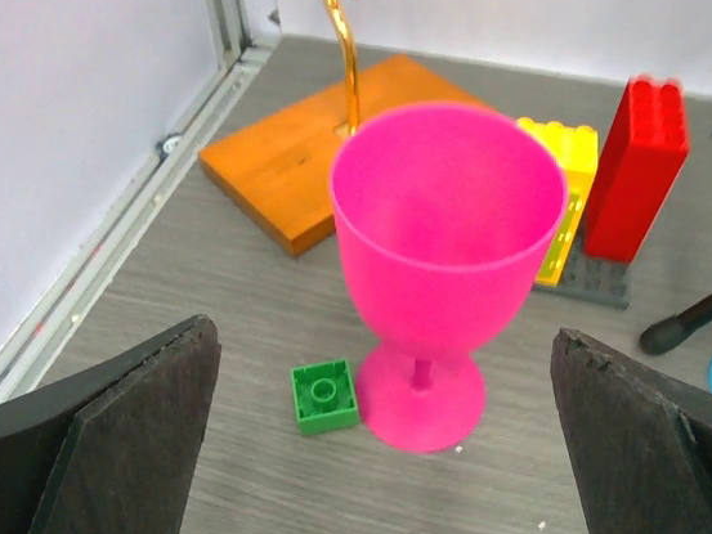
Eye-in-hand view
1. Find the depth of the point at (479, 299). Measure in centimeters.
Close to 18.3 cm.
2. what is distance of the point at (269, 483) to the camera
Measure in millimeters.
Close to 292 mm.
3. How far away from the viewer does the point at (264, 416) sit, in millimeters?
Maybe 316 mm.
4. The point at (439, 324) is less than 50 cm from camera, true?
yes
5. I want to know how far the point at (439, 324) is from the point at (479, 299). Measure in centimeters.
Straight line: 2.0 cm.
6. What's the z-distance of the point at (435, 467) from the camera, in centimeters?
The depth is 29.3 cm.
